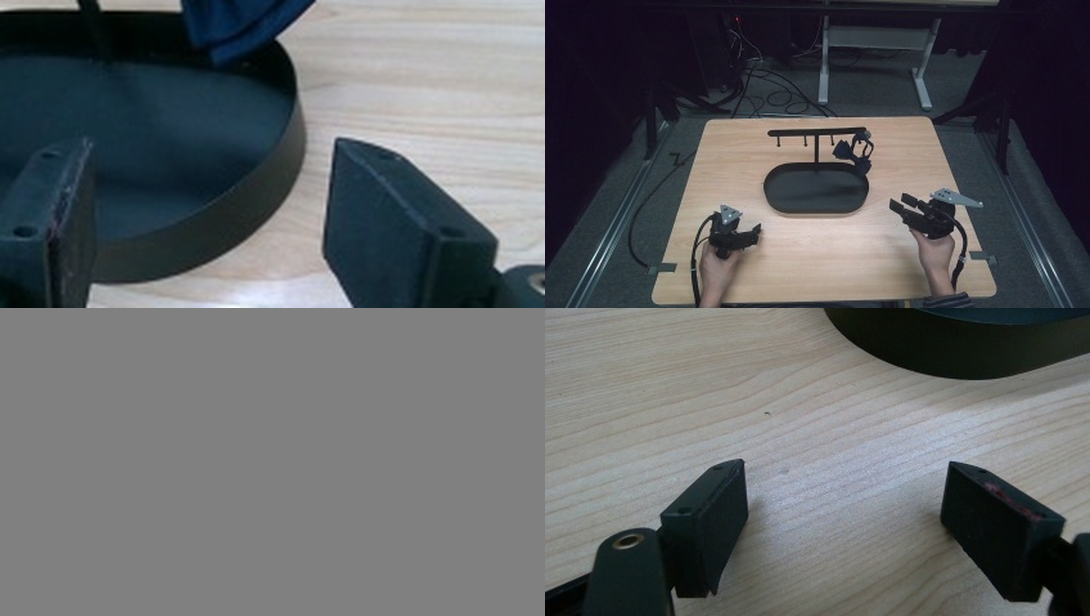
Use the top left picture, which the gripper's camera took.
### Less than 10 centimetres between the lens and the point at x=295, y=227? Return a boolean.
false

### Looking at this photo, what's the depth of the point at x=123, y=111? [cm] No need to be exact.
Around 32 centimetres.

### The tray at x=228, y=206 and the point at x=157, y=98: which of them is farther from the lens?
Probably the point at x=157, y=98.

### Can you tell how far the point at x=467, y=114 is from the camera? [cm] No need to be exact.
Approximately 27 centimetres.

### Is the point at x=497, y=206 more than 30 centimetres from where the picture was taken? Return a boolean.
false

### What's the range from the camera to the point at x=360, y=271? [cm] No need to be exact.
Close to 10 centimetres.

